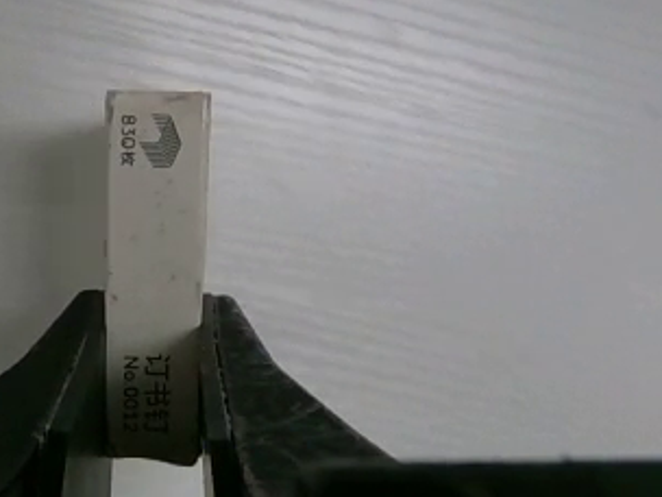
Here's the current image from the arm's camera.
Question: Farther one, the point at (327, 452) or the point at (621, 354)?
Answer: The point at (621, 354)

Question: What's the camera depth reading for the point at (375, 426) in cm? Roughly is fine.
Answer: Roughly 19 cm

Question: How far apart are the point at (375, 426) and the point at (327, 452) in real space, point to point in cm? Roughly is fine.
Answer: Roughly 11 cm

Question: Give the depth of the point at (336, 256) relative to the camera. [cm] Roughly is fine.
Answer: Roughly 18 cm

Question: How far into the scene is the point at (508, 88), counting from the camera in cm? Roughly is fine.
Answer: Roughly 19 cm

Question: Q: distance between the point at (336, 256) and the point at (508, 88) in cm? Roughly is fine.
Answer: Roughly 5 cm

